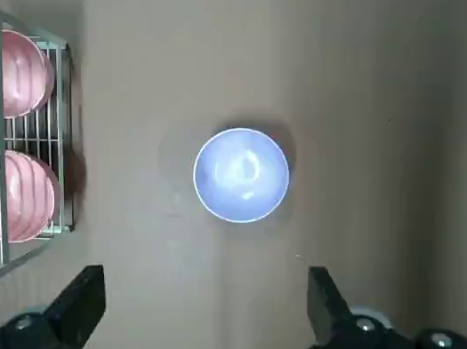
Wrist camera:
Operator: Which way to the bowl @ (239,166) from the tool tip, left or right?
Robot: right
Operator: If the hand keeps moving straight where it points, how far until the fingertips are level with the bowl @ (239,166), in inches?
Robot: 14.8
